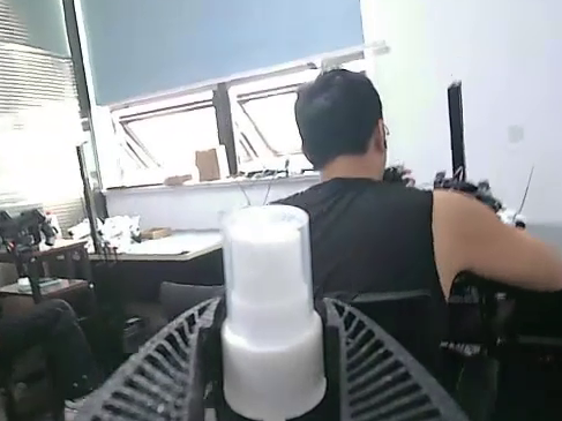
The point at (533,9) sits 1.8 m from the camera.
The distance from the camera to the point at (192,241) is 2.5 m.
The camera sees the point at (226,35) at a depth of 2.6 m.
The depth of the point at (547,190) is 1.9 m.
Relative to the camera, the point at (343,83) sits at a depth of 0.9 m.
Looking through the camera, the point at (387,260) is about 0.8 m away.
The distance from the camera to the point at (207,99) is 2.8 m.
